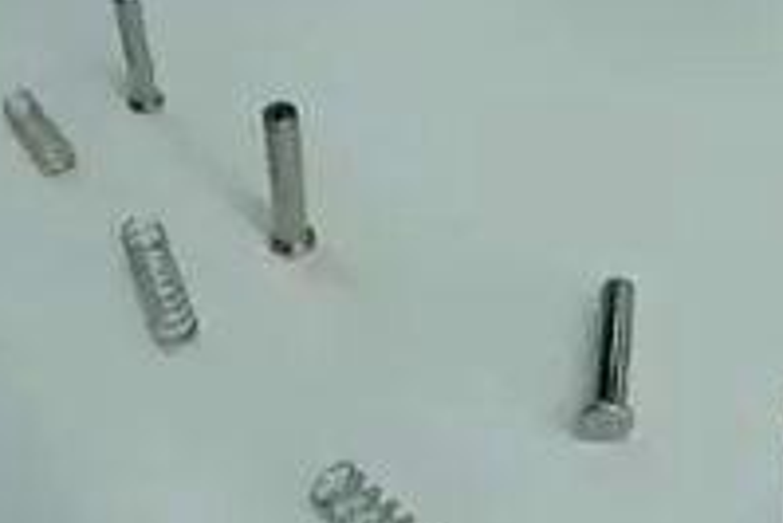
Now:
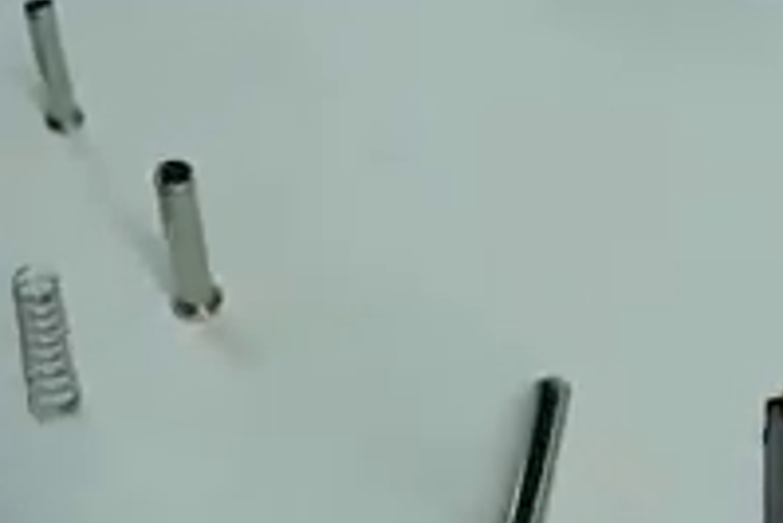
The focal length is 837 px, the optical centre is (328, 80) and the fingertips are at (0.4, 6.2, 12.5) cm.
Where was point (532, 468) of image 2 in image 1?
[609, 349]
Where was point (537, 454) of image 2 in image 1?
[612, 339]
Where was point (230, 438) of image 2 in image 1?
[338, 348]
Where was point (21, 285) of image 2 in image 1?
[130, 235]
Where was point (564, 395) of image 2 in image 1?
[629, 291]
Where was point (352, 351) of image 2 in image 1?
[436, 272]
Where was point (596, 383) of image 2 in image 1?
[652, 286]
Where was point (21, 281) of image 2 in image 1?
[129, 231]
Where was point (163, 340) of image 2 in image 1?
[265, 274]
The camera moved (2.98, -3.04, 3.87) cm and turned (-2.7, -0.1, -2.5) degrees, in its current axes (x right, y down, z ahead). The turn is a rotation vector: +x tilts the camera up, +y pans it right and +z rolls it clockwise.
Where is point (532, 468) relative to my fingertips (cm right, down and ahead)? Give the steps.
Same point in image 1: (609, 349)
Lens distortion: too large to triangulate
Depth ~ 21.7 cm
Right of the camera ~ 5.9 cm
Down from the camera ~ 11.2 cm
From the fingertips = (right, down, depth) - fingertips = (5.9, 11.2, 21.7) - (0.4, 6.2, 12.5) = (5.5, 5.0, 9.2) cm
Would the fingertips close on that exact spot? no
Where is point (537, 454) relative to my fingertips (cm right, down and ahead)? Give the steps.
Same point in image 1: (612, 339)
Lens distortion: too large to triangulate
Depth ~ 22.0 cm
Right of the camera ~ 6.1 cm
Down from the camera ~ 10.9 cm
From the fingertips = (right, down, depth) - fingertips = (6.1, 10.9, 22.0) - (0.4, 6.2, 12.5) = (5.7, 4.7, 9.5) cm
Would the fingertips close on that exact spot? no
